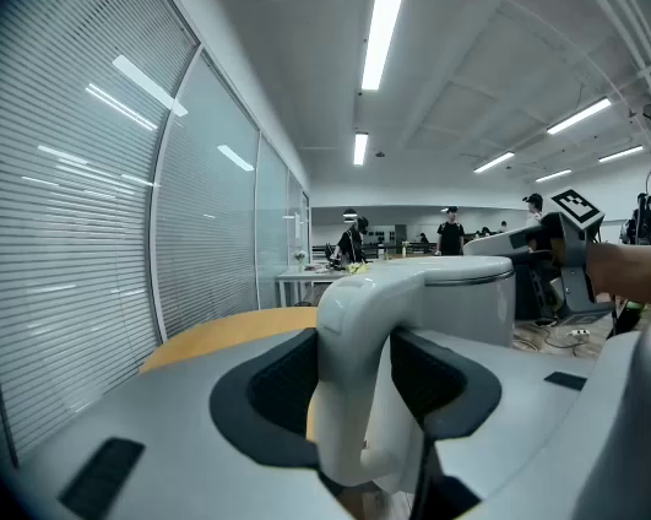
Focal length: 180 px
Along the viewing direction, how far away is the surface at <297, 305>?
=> 2.47 metres
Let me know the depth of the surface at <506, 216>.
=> 3.94 metres
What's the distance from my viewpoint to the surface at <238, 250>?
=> 1.41 metres
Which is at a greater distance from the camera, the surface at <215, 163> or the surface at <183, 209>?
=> the surface at <215, 163>
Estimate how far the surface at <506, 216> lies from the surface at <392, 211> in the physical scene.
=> 3.74 metres
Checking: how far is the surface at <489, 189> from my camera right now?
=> 3.65 metres
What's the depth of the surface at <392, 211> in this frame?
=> 4.57 metres
